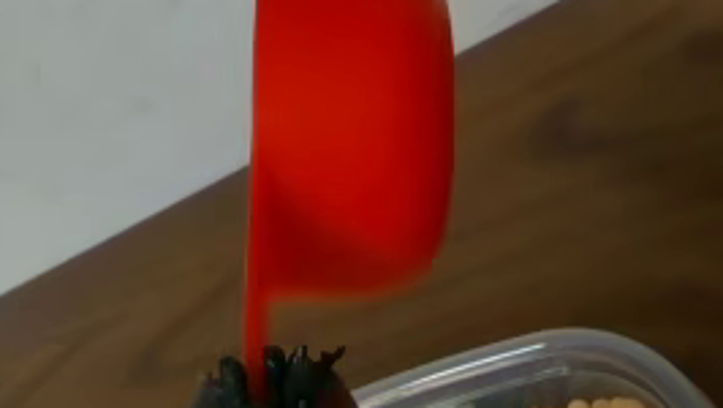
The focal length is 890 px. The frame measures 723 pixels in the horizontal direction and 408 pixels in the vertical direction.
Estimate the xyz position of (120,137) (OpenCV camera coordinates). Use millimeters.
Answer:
(-135, -37, 478)

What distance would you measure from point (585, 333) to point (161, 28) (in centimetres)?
27.0

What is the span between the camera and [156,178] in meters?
0.503

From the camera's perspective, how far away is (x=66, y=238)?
1.727ft

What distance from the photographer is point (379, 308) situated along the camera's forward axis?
398mm

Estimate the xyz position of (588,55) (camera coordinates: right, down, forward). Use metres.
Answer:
(0.105, -0.071, 0.428)

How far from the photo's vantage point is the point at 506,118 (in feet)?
1.410

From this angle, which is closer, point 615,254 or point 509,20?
point 615,254

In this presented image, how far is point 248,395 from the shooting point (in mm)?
91

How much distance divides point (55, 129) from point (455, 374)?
0.957ft

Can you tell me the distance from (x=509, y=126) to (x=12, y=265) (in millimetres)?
318

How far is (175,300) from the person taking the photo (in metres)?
0.468

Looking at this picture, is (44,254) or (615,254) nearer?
(615,254)

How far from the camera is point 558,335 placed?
0.263 metres

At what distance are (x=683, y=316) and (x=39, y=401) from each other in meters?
0.331

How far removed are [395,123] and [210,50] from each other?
1.208 feet

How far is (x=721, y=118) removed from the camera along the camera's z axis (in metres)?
0.372

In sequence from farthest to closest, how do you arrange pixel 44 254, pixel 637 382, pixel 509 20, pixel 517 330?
pixel 44 254 → pixel 509 20 → pixel 517 330 → pixel 637 382

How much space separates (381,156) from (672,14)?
36.0 cm

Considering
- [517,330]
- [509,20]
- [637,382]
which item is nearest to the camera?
[637,382]

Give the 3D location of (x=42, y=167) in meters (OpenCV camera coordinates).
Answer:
(-0.183, -0.021, 0.486)

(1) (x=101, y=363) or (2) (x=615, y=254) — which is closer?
(2) (x=615, y=254)

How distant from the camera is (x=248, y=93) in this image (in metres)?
0.472
